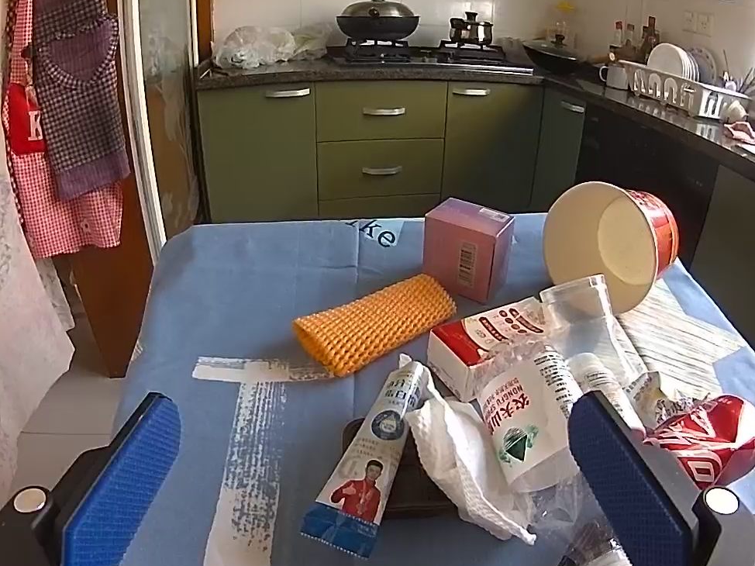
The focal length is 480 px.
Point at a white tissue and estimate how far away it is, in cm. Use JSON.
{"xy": [461, 455], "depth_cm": 23.5}
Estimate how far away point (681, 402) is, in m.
0.279
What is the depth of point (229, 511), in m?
0.261
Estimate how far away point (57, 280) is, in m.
1.076
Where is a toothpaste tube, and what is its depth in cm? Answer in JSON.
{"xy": [371, 467], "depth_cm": 24.3}
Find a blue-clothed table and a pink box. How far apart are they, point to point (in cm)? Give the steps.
Blue-clothed table: at (247, 300), depth ~ 45.4 cm
Pink box: at (467, 245), depth ~ 44.0 cm
Gap across the image ~ 21.7 cm
Depth gap = 45.4 - 44.0 = 1.4 cm
Total distance = sqrt(gap across the image**2 + depth gap**2) = sqrt(21.7**2 + 1.4**2) = 21.7 cm
